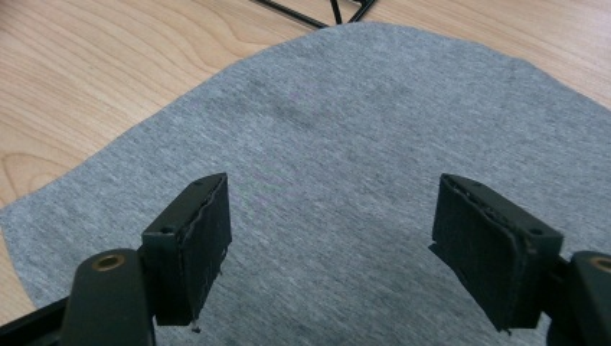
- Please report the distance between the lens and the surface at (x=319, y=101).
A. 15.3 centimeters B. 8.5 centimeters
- A
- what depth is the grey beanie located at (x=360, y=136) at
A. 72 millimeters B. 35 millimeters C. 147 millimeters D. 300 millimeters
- C
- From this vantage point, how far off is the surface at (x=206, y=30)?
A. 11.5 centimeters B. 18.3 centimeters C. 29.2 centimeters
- B
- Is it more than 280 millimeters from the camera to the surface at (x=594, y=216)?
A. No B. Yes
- A
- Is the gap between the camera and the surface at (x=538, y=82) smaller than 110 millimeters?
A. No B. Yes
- A
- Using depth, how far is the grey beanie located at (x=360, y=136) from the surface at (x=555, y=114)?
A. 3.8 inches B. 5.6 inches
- A
